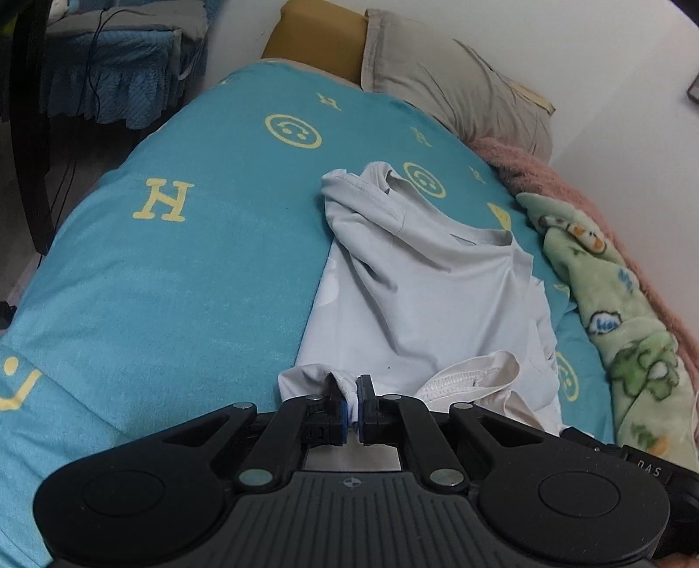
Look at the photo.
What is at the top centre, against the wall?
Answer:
Pillows
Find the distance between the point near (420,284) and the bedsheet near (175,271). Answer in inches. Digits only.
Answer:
6.8
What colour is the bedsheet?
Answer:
Teal blue with yellow designs
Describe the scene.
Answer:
A black gripper reaches over a bed with a patterned sheet, where pale crumpled fabric is lying. Pillows are at the far end by the wall, and fluffy blankets lie along the right side. Part of another piece of furniture with blue ruffled fabric is visible at the upper left.
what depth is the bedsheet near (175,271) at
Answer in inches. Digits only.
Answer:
7.2
